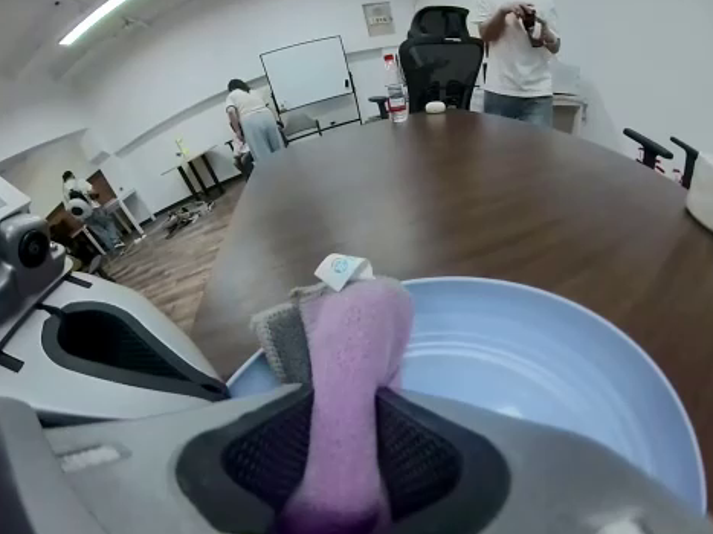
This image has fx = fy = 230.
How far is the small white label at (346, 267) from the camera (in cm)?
12.4
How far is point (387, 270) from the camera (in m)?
0.202
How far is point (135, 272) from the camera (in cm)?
239.5
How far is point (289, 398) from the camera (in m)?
0.086
